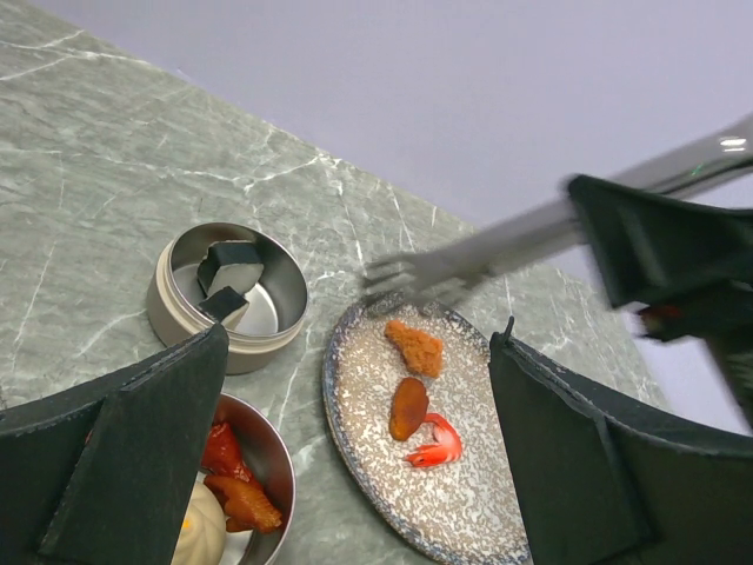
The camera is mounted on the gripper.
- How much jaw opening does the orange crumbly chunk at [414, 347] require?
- I'd say 3.9 cm.
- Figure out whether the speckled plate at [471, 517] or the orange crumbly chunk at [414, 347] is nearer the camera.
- The speckled plate is the nearer one.
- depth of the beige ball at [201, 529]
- It's 23.8 cm away.
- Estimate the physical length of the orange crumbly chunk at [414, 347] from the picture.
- I make the orange crumbly chunk at [414, 347] about 6.0 cm.
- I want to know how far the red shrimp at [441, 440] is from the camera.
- The red shrimp at [441, 440] sits about 41.1 cm away.
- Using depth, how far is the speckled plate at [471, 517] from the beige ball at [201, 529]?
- About 23.8 cm apart.
